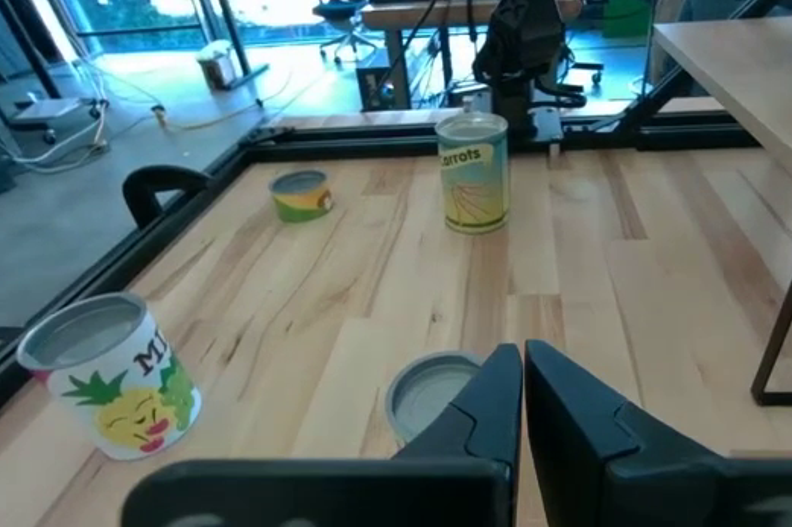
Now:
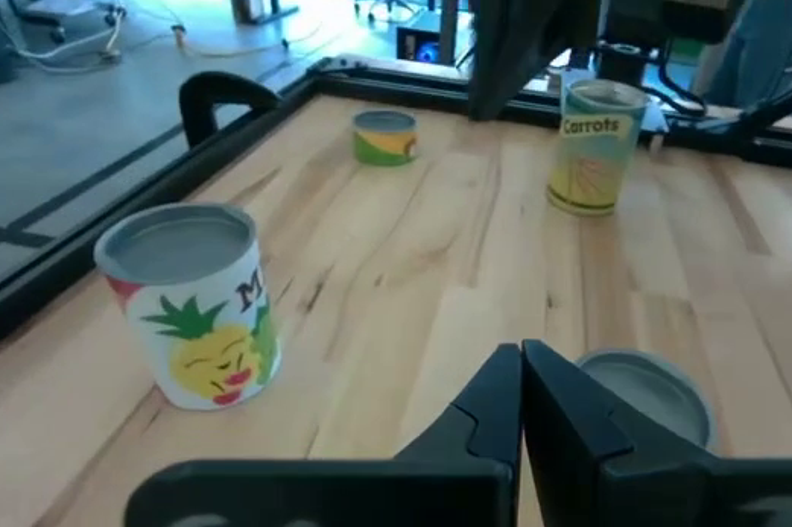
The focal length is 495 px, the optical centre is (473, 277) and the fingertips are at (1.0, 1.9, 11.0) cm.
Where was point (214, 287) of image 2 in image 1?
[113, 361]
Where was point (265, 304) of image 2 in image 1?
[169, 365]
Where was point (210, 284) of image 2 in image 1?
[109, 359]
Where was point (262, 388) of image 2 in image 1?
[183, 433]
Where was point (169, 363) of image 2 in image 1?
[96, 427]
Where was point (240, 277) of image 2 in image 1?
[136, 348]
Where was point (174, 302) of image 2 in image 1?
[81, 379]
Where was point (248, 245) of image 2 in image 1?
[139, 322]
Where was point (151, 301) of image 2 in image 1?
[63, 381]
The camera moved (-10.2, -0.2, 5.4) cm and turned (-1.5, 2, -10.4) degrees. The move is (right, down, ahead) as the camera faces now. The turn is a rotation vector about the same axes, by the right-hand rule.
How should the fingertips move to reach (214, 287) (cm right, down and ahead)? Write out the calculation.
In image 1: (113, 361)
Lens distortion: small
With the camera's turn undone = (113, 361) rotated by (1.5, -2, 10.4) degrees = (78, 280)
Parallax in x = 78 − 214 = -136 px
Pixels from centre = 78 − 473 = -395 px
Depth = (focal length × move right − pixels from centre × move ahead) / parallax = (495 × (-10.2) − (-395) × 5.4) / (-136) = (-5049 − (-2133)) / (-136) = -2916 / (-136) = 21.4 cm
Right of the camera ≈ -11.3 cm
Down from the camera ≈ 0.5 cm
Offset = (right, down, depth) − fingertips = (-11.3, 0.5, 21.4) − (1.0, 1.9, 11.0) = (-12.3, -1.4, 10.4) cm
Between the fingers? no
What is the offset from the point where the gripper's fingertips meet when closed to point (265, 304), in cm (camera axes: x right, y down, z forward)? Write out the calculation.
In image 1: (169, 365)
Lens distortion: small
With the camera's turn undone = (169, 365) rotated by (1.5, -2, 10.4) degrees = (136, 295)
Parallax in x = 136 − 265 = -129 px
Pixels from centre = 136 − 473 = -337 px
Depth = (focal length × move right − pixels from centre × move ahead) / parallax = (495 × (-10.2) − (-337) × 5.4) / (-129) = (-5049 − (-1819.8)) / (-129) = -3229.2 / (-129) = 25.0 cm
Right of the camera = (x − centre x) × depth / focal length = (265 − 473) × 25.0 / 495 = -10.5 cm
Down from the camera = (y − centre y) × depth / focal length = (304 − 277) × 25.0 / 495 = 1.4 cm
Offset = (right, down, depth) − fingertips = (-10.5, 1.4, 25.0) − (1.0, 1.9, 11.0) = (-11.5, -0.5, 14.0) cm
Between the fingers? no
